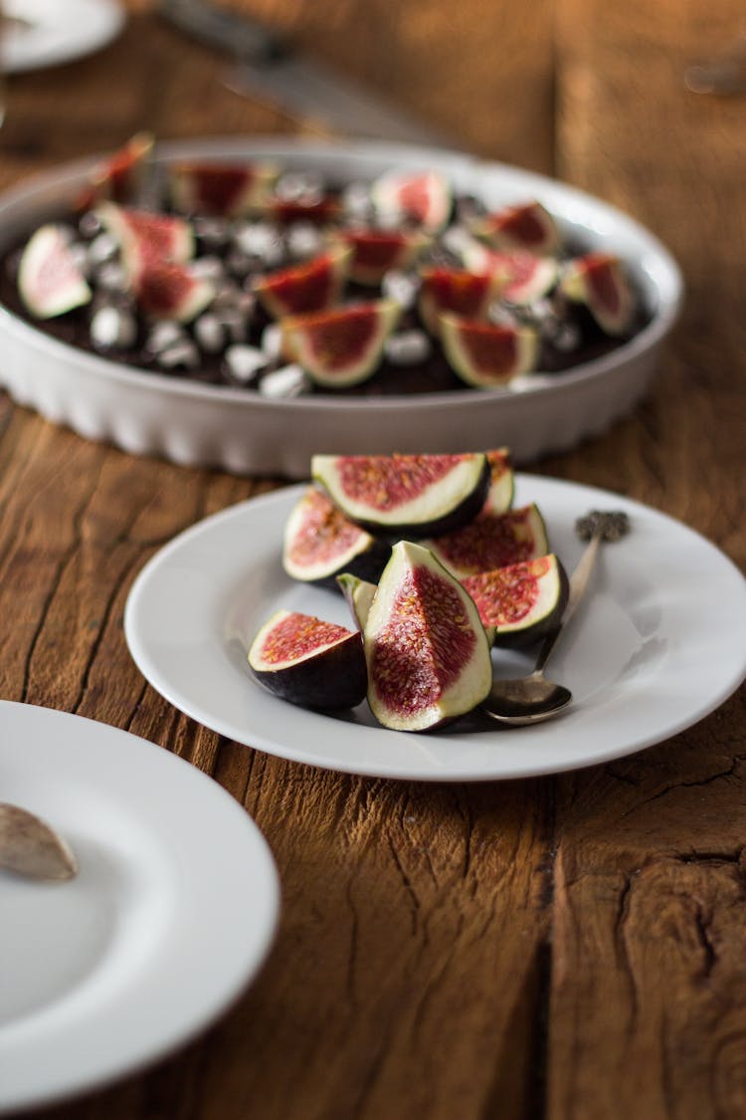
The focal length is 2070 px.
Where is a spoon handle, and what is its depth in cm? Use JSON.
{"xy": [573, 597], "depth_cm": 71.1}
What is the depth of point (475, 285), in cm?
90.3
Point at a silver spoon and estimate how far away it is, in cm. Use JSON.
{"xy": [536, 684], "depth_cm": 65.6}
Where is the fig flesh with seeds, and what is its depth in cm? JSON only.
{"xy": [424, 644], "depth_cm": 64.1}
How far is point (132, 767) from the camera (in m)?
0.590
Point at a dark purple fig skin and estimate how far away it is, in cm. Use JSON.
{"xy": [321, 678], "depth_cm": 63.4}
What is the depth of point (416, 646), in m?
0.646
